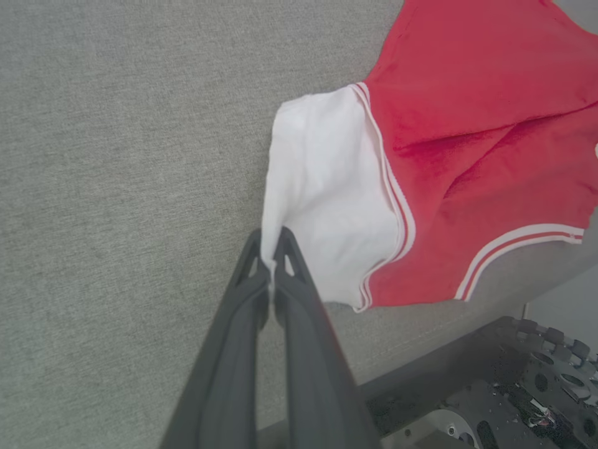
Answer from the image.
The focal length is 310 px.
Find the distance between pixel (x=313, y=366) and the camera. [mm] around 63 millimetres
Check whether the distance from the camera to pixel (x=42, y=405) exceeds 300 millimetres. no
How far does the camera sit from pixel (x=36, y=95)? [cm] around 17.8 centimetres
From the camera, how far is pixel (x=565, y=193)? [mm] around 269 millimetres
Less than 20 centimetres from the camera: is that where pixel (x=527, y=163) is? no
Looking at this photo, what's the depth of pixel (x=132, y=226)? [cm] around 17.7 centimetres
